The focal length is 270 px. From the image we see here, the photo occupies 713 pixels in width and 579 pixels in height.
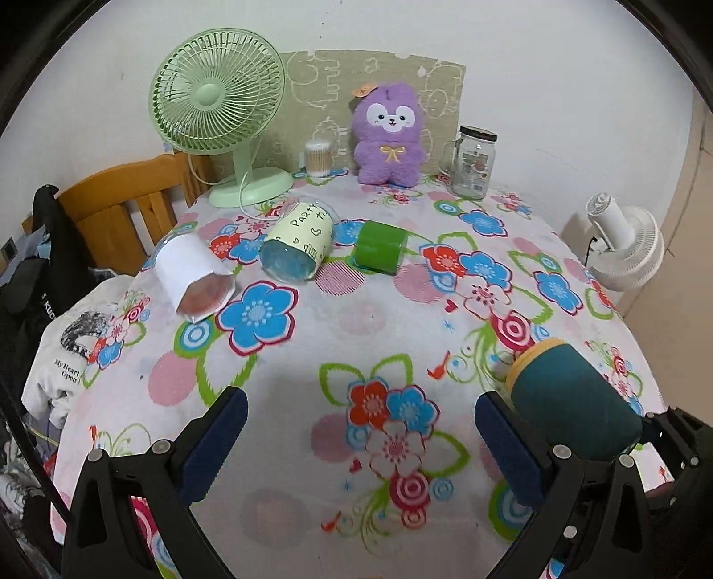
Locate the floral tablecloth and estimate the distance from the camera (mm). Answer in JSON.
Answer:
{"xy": [357, 321], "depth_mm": 253}

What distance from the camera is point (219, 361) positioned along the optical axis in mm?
216

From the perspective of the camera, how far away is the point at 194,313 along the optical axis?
0.239m

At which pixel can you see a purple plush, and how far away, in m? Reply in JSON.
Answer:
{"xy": [388, 134], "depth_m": 0.421}

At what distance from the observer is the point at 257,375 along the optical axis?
0.210m

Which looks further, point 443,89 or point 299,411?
point 443,89

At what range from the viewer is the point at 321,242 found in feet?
0.862

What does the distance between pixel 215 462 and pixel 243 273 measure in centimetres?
25.8

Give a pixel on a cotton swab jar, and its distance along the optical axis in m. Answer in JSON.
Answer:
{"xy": [317, 154], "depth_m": 0.483}

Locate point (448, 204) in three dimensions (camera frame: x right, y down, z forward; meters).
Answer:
(0.161, -0.191, 0.445)

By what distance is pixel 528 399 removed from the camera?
0.154m

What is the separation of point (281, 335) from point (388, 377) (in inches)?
4.00

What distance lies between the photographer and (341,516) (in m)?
0.139

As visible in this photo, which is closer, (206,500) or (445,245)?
(206,500)

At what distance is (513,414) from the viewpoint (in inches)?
3.37

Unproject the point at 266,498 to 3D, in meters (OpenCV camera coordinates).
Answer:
(-0.061, 0.124, 0.143)

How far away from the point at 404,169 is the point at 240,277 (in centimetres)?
35.8

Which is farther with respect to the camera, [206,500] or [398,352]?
[398,352]

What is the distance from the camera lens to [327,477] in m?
0.157

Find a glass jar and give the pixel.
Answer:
(473, 163)

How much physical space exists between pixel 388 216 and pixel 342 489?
0.361 m

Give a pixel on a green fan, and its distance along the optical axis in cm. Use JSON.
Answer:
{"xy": [219, 112], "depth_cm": 27.4}

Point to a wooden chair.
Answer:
(129, 201)
